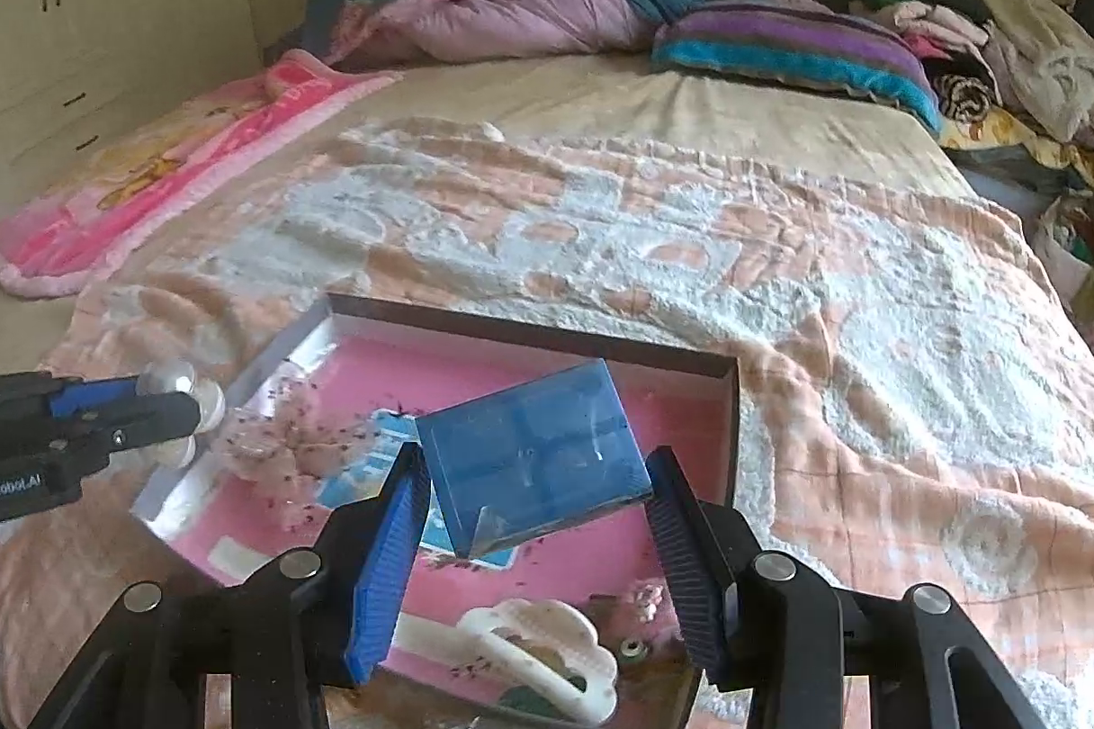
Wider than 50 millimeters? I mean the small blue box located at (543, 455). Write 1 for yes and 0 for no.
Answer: 0
